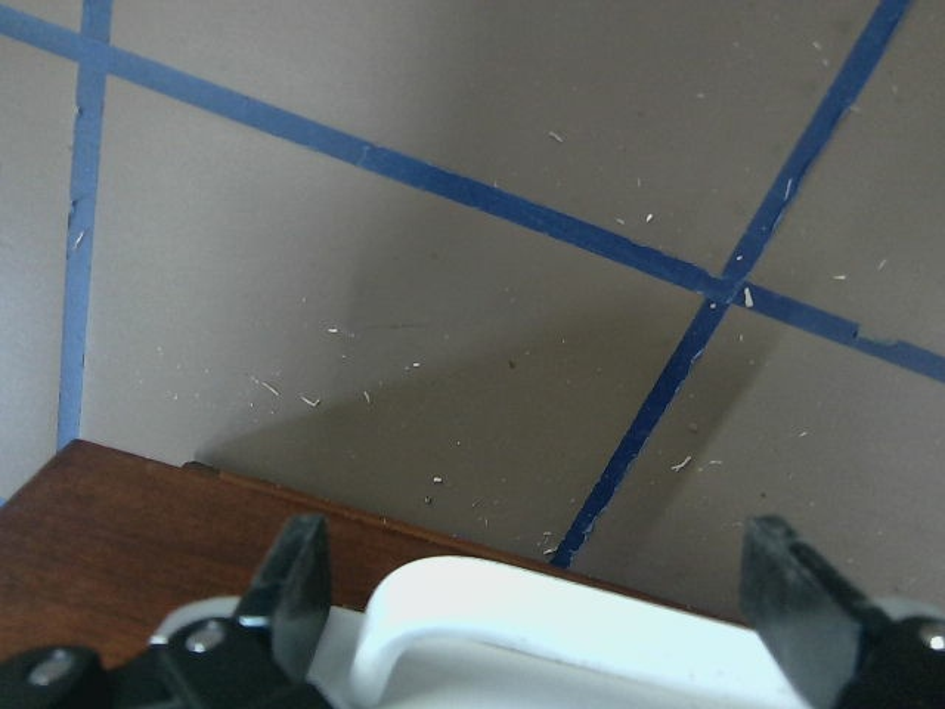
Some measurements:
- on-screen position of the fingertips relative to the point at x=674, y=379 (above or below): Below.
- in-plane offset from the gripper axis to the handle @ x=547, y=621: 0.2 in to the right and 1.8 in down.
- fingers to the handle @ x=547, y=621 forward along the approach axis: 1.2 in.
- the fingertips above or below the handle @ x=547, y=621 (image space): Above.
